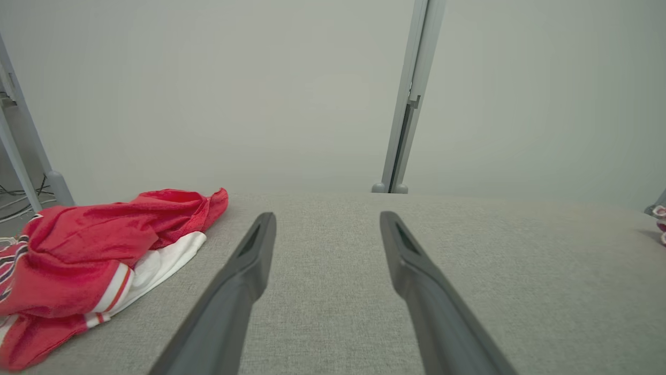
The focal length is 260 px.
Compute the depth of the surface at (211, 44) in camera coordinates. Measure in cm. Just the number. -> 63
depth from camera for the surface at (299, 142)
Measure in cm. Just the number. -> 75
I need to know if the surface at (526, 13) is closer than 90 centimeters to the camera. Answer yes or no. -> Yes
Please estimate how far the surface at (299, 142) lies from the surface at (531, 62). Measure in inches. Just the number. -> 26
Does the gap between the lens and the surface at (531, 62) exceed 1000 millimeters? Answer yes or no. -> No
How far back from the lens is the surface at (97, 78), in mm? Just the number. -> 641
